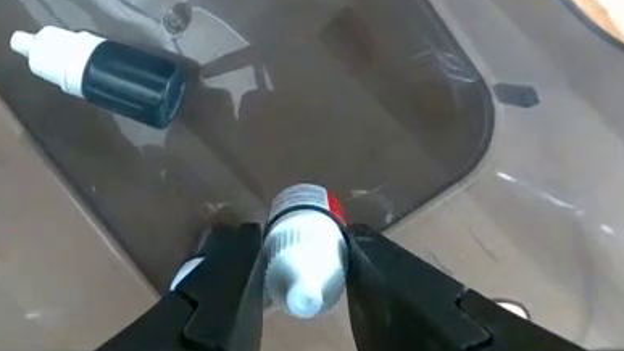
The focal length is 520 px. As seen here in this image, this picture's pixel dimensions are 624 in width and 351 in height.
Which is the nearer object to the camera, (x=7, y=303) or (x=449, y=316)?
(x=449, y=316)

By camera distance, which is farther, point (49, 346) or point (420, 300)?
point (49, 346)

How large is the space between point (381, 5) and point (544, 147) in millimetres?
62

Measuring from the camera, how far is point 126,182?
0.525 feet

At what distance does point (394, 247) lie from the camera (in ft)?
0.308

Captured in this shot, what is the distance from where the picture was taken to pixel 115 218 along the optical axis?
16.3cm

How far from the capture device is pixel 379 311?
83mm

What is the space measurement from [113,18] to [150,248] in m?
0.073

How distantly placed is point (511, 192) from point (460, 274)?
0.096 feet

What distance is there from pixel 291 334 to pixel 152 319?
112 millimetres

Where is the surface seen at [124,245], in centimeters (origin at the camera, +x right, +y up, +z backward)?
(-6.1, -2.3, -16.5)

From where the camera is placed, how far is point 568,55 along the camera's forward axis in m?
0.150

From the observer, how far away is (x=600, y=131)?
15.5cm

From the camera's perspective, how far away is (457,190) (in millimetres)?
159

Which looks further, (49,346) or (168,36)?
(49,346)

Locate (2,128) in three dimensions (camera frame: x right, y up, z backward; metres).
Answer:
(-0.099, 0.015, -0.156)

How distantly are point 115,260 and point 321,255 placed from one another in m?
0.098

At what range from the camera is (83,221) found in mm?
163

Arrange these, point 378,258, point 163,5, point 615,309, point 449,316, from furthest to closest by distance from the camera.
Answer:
point 615,309 > point 163,5 > point 378,258 > point 449,316

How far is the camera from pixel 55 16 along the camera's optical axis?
0.486ft

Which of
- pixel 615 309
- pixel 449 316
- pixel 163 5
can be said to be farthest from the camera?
pixel 615 309

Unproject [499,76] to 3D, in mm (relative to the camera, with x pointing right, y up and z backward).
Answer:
(52, 28, -151)

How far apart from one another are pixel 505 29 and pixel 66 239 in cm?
14.8
